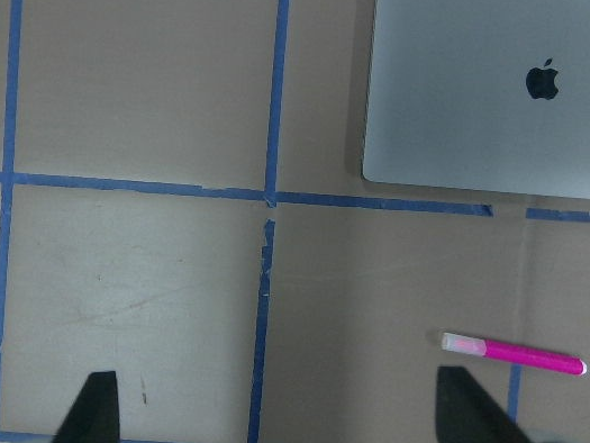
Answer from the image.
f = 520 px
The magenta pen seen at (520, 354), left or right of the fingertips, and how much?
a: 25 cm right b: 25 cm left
a
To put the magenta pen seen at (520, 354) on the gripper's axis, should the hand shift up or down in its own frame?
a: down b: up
a
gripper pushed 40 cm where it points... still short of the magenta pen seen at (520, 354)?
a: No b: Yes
a
